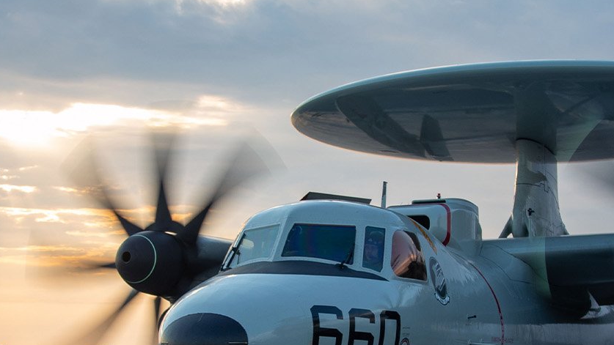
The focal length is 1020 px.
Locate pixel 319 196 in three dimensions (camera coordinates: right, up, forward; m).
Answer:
(0.16, -0.30, 12.63)

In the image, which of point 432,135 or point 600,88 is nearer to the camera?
point 600,88

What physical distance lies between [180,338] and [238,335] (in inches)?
21.7

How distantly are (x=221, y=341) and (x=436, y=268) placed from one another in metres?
4.03

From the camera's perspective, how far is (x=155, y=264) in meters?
16.6

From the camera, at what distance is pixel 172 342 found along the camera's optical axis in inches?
372

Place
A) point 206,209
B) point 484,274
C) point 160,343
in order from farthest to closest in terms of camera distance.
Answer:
point 206,209
point 484,274
point 160,343

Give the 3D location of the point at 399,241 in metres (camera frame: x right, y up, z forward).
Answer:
(1.08, -0.81, 11.85)

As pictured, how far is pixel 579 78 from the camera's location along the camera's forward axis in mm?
16380

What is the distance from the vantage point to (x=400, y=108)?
18.9 meters

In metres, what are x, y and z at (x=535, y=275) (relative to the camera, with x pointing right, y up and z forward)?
(3.64, -1.65, 16.10)

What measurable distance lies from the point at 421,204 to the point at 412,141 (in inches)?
261

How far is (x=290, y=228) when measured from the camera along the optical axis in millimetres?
11300

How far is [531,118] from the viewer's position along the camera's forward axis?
18.7 m

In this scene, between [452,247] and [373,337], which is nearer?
[373,337]

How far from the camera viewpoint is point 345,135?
21479 millimetres

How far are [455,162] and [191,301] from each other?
14.9m

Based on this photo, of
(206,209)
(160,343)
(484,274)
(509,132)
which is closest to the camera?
(160,343)

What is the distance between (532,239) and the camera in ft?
54.3

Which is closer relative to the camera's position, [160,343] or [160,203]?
[160,343]

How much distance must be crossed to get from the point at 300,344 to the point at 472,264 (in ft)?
16.9

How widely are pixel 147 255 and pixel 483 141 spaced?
8.00 m

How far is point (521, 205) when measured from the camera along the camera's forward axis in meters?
19.4
